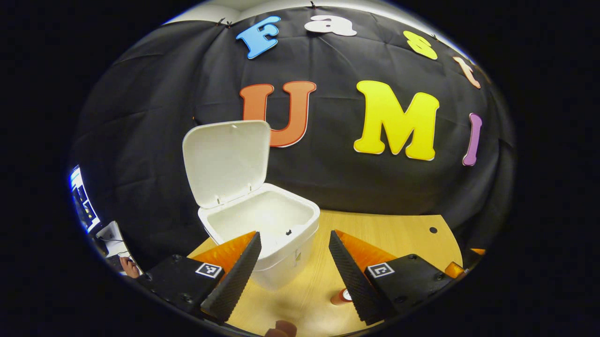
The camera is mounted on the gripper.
need distance the surface at (x=294, y=270) to the surface at (x=270, y=230) 15.7 cm
need distance the surface at (x=245, y=158) to the surface at (x=399, y=144) 48.8 cm
need distance the surface at (x=236, y=265) to the surface at (x=330, y=62) 64.7 cm
closest to cam between the surface at (x=294, y=270) and the surface at (x=270, y=230)? the surface at (x=294, y=270)
